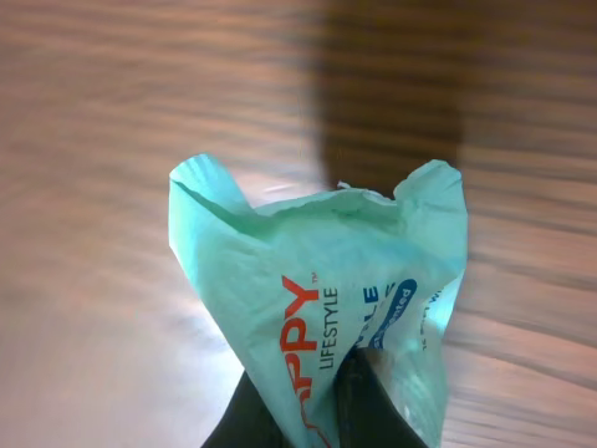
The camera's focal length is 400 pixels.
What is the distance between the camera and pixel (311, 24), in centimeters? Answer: It's about 11.4 cm away.
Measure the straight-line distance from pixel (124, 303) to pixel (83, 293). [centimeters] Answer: Estimated: 2.0 cm.
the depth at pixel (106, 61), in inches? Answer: Estimated at 5.2 in.
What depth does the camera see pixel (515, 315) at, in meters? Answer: 0.130 m from the camera.
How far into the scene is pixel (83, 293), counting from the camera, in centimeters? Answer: About 17.2 cm.
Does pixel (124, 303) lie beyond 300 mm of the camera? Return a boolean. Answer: False
